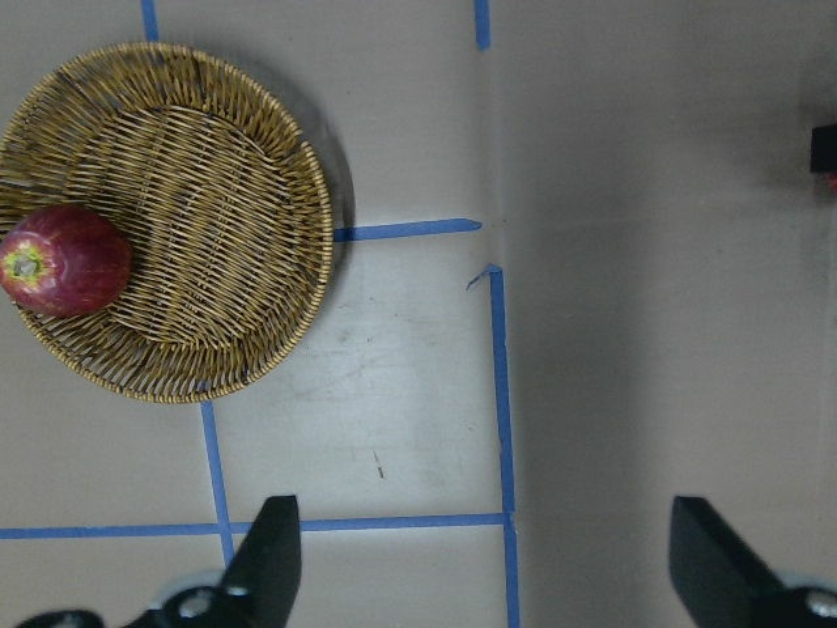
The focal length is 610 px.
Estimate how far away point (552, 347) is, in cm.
45.8
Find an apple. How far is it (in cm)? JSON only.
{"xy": [66, 258], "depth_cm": 39.1}
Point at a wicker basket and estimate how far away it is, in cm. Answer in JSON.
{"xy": [152, 134], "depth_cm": 44.1}
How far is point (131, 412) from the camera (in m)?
0.49
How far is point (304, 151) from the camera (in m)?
0.40
